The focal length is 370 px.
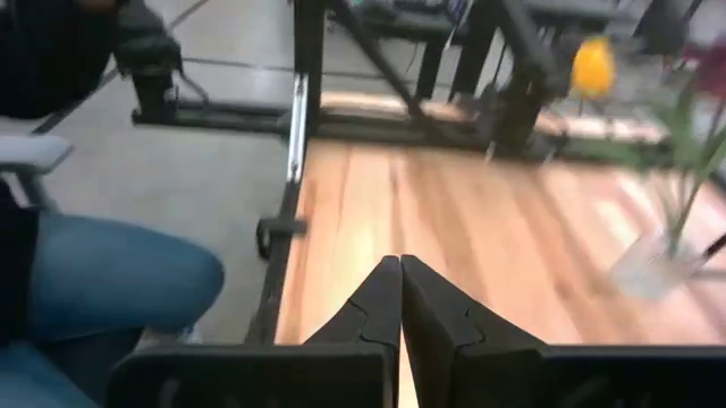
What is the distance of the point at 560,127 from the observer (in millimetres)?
718

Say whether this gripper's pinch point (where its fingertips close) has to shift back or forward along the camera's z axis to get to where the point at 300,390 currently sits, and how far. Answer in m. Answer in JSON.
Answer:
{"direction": "back", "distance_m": 0.073}

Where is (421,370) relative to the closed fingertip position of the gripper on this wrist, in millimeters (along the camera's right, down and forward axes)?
(2, 18, -29)

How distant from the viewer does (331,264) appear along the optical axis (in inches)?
16.95

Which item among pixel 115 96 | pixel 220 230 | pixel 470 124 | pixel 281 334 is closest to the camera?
pixel 281 334

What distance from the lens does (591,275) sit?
462 mm

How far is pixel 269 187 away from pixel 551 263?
1.47 m

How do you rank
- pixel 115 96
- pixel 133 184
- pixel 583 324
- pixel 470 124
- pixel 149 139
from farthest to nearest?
pixel 115 96 > pixel 149 139 > pixel 133 184 > pixel 470 124 > pixel 583 324

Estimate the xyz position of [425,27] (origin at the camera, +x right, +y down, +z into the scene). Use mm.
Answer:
(166, -476, 980)

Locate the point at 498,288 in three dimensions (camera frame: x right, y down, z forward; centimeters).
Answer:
(15.8, 9.8, 43.2)

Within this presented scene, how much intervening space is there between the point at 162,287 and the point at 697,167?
564 mm

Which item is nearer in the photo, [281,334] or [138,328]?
[281,334]

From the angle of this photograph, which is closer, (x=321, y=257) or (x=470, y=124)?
(x=321, y=257)

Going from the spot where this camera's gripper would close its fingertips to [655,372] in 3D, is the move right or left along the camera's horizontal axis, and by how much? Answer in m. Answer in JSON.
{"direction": "right", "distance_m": 0.018}

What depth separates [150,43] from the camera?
505 millimetres

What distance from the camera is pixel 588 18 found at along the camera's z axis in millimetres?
991

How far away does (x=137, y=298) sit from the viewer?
1.393ft

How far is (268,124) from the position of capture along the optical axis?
24.09 inches

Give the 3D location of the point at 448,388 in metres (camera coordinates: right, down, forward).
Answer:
(0.015, 0.032, 0.063)

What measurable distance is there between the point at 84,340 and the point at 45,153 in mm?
365

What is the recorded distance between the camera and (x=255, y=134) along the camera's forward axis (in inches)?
24.06

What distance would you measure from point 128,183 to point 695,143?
1943mm

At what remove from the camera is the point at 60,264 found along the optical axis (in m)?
0.41

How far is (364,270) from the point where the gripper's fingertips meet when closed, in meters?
0.33

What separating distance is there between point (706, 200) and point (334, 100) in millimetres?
674

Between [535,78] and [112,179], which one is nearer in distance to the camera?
[535,78]

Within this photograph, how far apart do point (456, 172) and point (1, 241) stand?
0.57 meters
